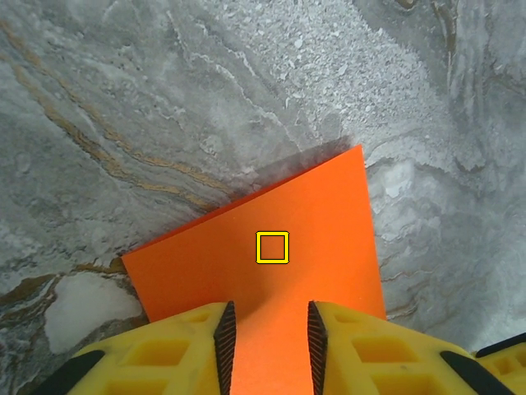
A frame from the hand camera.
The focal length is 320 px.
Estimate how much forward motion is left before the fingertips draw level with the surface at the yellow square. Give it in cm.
2.3cm
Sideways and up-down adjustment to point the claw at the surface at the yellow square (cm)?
right: 0.0cm; up: 0.9cm
